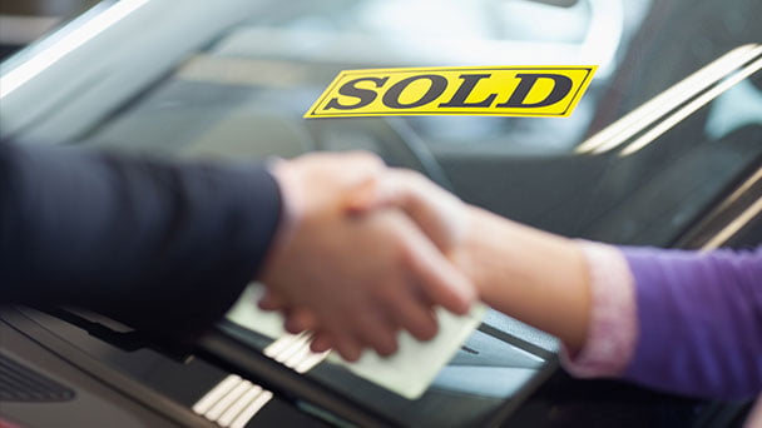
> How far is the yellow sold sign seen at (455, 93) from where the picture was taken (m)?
~1.809 meters.
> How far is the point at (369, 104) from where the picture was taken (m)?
~1.820 meters.
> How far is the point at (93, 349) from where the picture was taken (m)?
~1.599 meters.
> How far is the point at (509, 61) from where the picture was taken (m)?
~1.826 meters.
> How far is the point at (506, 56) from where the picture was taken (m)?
~1.836 meters.
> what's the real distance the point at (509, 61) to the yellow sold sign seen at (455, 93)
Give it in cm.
~7.8 centimeters.
